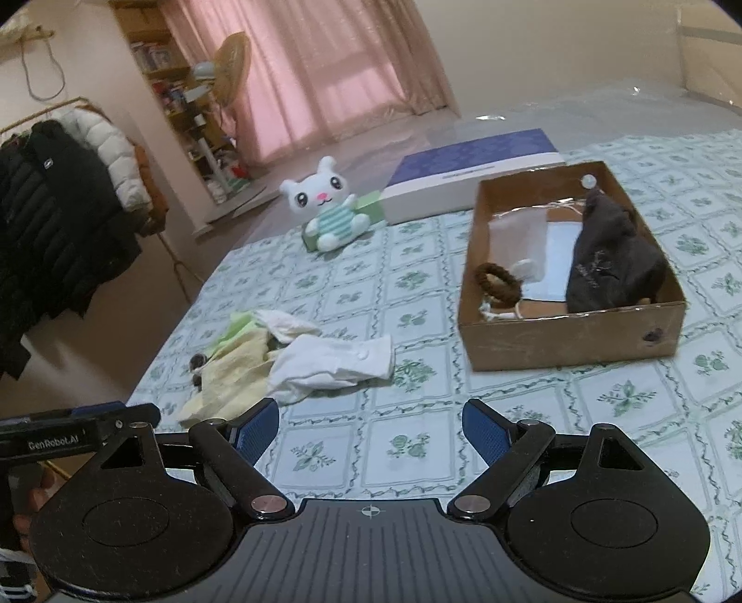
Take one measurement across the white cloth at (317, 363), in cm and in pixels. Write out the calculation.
Actual span ≈ 14.8 cm
Edges: (268, 376), (391, 344)
Span in the image = √((391 − 268)² + (376 − 344)²) = 127 px
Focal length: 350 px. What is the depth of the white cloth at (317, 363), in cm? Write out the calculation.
Depth = focal length × actual span ÷ span in the image = 350 × 14.8 ÷ 127 = 40.8 cm
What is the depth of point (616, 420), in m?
0.222
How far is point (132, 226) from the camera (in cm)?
96.0
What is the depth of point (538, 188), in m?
0.482
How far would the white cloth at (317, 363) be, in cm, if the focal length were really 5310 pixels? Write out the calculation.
Depth = focal length × actual span ÷ span in the image = 5310 × 14.8 ÷ 127 = 618.8 cm
